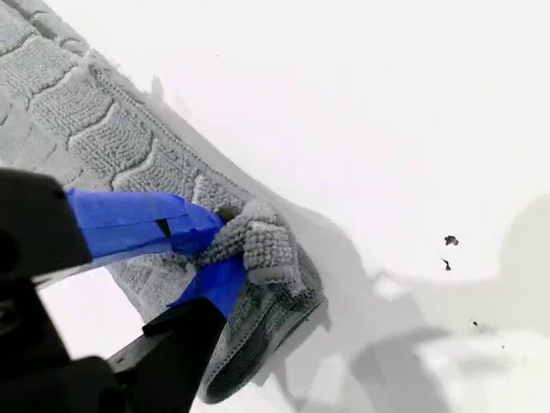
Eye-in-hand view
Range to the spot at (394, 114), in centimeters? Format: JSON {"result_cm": 13.1}
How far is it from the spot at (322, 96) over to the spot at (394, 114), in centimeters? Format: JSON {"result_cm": 2.6}
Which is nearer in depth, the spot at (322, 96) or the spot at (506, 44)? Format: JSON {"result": "spot at (506, 44)"}
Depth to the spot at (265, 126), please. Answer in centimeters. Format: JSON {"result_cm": 14.8}
